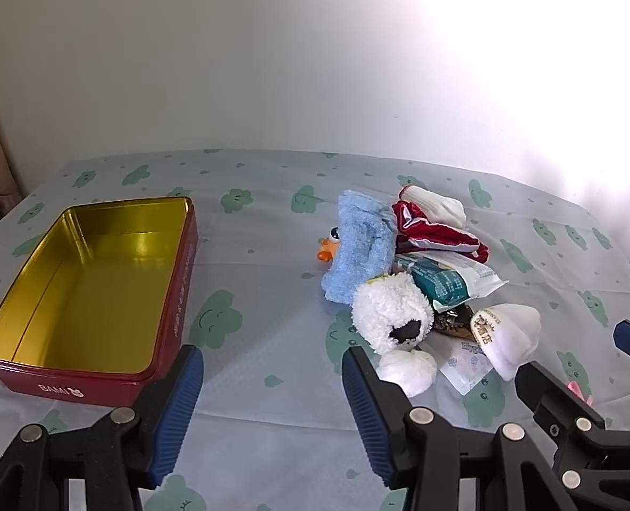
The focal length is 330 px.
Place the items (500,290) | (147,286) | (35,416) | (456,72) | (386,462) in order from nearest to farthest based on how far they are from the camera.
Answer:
(386,462) < (35,416) < (147,286) < (500,290) < (456,72)

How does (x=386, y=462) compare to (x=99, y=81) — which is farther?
(x=99, y=81)

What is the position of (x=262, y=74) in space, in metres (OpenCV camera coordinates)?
(-0.078, -0.300, 0.474)

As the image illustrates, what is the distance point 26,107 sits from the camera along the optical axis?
478 mm

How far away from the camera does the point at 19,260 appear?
314mm

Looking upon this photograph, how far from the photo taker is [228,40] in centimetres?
43.5

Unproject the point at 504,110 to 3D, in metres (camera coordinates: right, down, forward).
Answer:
(0.347, -0.255, 0.470)

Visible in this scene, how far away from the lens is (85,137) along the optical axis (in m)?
0.542

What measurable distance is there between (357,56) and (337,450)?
517 mm

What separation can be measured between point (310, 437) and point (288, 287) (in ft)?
0.503

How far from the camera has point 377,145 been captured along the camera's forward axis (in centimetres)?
54.5

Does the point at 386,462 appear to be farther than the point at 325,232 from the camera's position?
No

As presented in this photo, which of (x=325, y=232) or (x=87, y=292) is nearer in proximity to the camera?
(x=87, y=292)

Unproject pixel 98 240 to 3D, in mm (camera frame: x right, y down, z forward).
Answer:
(-275, -21, 352)

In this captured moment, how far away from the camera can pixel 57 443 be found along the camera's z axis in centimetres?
5.4

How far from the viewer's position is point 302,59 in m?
0.456

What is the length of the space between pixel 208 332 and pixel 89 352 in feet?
0.395

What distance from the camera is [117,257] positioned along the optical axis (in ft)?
1.111

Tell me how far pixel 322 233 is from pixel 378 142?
24.9 centimetres

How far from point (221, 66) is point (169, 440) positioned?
55.1 centimetres

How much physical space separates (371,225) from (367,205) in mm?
20

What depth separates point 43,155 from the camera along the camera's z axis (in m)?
0.565

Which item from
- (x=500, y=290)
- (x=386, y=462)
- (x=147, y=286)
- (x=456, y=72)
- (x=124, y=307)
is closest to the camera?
(x=386, y=462)
